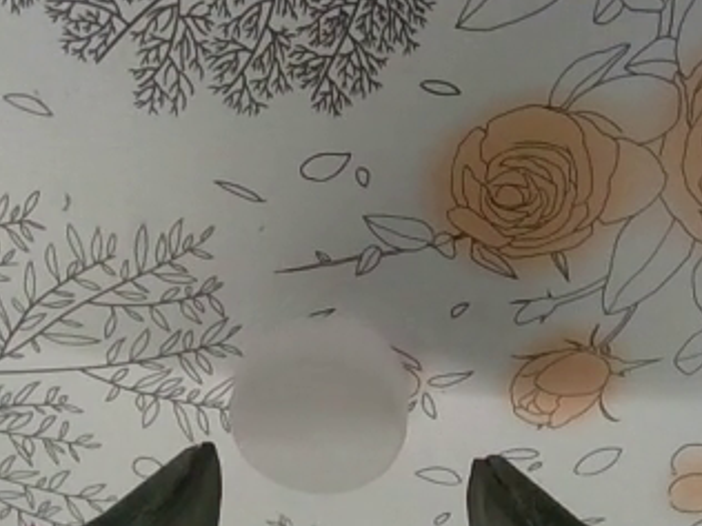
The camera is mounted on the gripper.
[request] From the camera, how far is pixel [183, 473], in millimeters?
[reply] 126
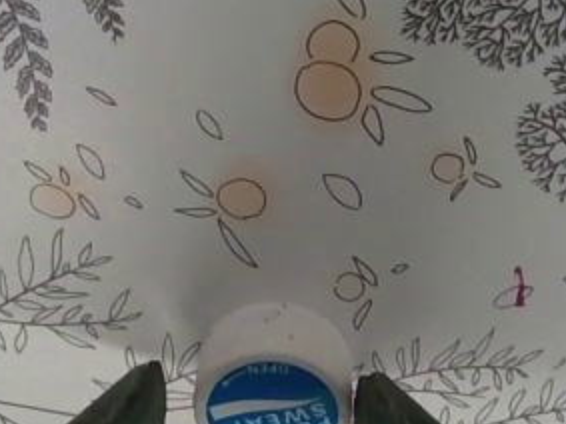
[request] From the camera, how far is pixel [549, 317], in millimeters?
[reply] 148
